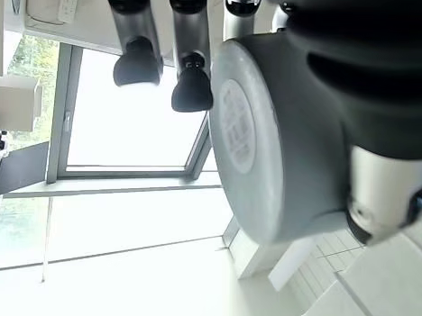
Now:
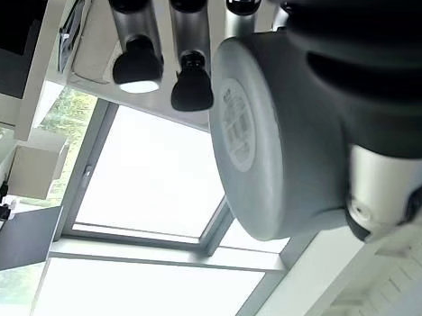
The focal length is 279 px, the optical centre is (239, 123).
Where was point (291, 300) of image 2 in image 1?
hidden
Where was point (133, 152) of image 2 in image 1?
[106, 95]
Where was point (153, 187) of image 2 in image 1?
[132, 126]
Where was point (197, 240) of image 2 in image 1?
[182, 168]
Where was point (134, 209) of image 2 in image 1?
[119, 147]
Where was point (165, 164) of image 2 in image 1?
[139, 103]
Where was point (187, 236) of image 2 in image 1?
[173, 166]
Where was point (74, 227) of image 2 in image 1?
[67, 169]
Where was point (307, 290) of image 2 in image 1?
hidden
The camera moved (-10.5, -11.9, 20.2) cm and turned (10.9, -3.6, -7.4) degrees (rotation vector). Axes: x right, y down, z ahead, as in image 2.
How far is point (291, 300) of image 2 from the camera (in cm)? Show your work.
Same point in image 1: hidden, so can't triangulate
Depth ≈ 254.3 cm
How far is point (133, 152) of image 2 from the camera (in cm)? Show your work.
Same point in image 1: (106, 95)
Lens distortion: small
Without the rotation = (106, 95) rotated by (-10.9, 3.6, 7.4) degrees = (129, 133)
Disparity in y = 133 - 152 = -19 px
Pixels from centre = 133 - 123 = 10 px
Depth = (focal length · move down - pixels from centre · move ahead) / disparity = (279 · (-11.9) - 10 · 20.2) / (-19) = (-3320.1 - 202) / (-19) = -3522.1 / (-19) = 185.4 cm
